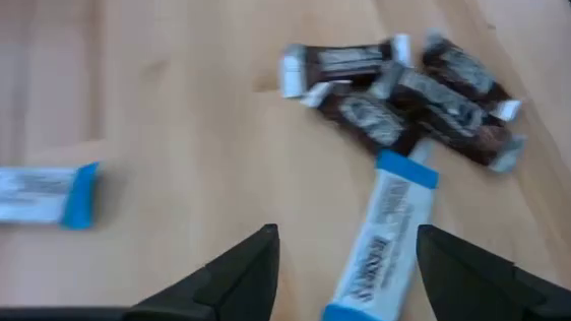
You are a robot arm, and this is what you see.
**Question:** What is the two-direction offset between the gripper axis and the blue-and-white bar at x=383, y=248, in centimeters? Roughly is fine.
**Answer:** right: 2 cm, down: 3 cm

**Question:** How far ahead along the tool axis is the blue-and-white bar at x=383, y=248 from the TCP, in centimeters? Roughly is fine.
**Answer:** ~4 cm

